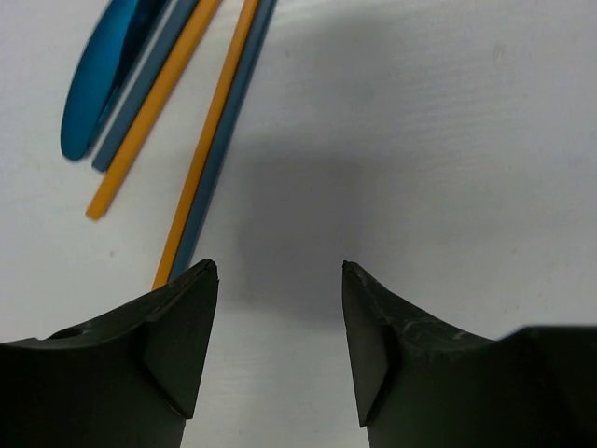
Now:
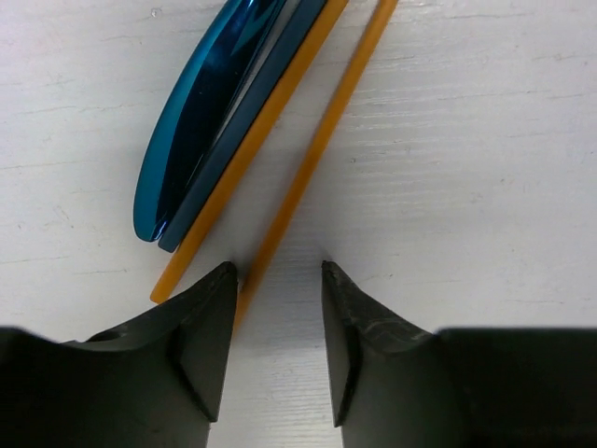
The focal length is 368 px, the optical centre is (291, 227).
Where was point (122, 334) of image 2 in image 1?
on the gripper
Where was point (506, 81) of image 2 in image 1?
out of view
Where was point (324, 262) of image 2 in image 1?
on the gripper
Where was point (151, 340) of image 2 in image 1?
on the gripper
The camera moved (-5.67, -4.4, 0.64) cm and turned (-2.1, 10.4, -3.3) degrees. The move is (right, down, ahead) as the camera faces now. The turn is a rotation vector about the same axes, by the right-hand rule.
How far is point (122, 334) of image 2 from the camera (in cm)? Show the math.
Match in image 1: it moves with the camera, so can't triangulate
Estimated depth ≈ 7.4 cm
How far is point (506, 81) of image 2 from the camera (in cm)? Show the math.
Match in image 1: out of view, so can't triangulate
Estimated depth ≈ 11.1 cm
